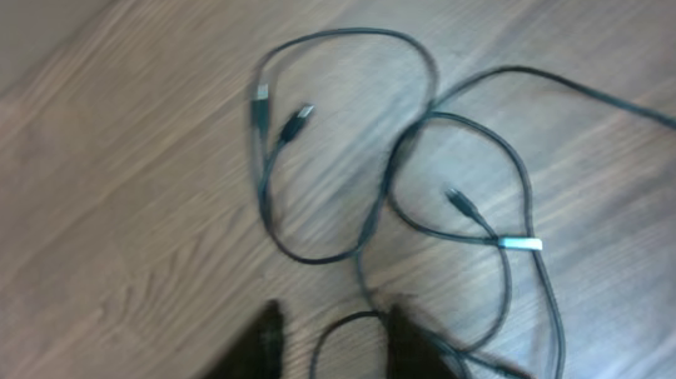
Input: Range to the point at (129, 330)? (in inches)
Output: 16.2
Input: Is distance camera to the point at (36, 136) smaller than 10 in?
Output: no
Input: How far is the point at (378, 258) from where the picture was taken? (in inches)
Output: 14.4
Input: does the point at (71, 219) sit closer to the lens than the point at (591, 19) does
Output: no
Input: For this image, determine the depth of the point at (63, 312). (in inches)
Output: 16.8
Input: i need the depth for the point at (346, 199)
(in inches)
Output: 14.6
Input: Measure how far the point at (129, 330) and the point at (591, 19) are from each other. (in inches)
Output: 20.3
